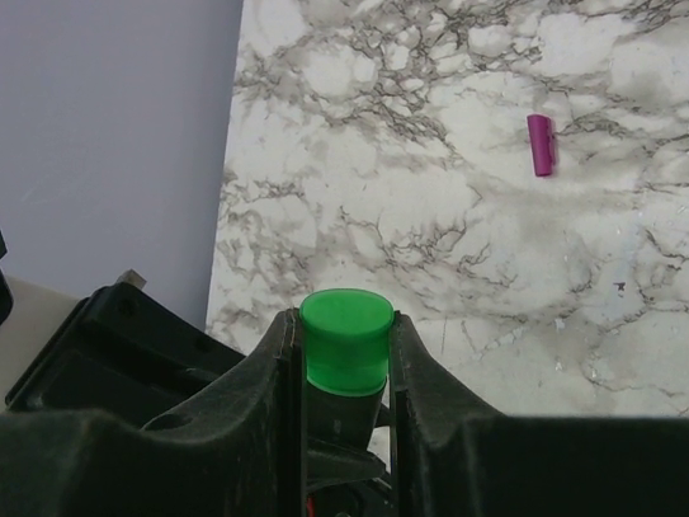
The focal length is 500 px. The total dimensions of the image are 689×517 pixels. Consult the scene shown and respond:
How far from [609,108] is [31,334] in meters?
0.33

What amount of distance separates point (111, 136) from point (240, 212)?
180 millimetres

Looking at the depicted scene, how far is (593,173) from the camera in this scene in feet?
1.01

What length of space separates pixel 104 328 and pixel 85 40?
525 millimetres

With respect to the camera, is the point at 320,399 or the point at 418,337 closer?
the point at 418,337

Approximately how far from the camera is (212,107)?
0.69m

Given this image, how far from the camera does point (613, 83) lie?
29.9cm

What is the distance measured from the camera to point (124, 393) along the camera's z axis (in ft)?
0.59

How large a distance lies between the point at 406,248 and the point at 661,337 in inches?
8.06

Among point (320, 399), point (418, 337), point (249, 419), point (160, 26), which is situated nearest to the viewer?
point (249, 419)

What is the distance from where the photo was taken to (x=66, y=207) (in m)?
0.60

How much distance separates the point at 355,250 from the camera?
18.67 inches

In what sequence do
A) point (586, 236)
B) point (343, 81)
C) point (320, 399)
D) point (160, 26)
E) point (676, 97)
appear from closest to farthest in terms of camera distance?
point (320, 399), point (676, 97), point (586, 236), point (343, 81), point (160, 26)

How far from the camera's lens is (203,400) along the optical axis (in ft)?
0.28

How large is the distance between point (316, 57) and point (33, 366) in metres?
0.43

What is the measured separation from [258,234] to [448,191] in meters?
0.28

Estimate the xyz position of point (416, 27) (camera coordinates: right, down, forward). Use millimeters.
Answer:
(62, -196, 420)

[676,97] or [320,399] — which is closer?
[320,399]

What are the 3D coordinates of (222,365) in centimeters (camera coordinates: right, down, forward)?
(-4.9, 4.3, 20.2)

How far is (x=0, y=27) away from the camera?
53.2cm

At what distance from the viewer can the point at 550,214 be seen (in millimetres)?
329

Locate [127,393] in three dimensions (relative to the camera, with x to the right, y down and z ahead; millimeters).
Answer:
(-77, 48, 180)

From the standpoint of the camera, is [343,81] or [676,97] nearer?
[676,97]
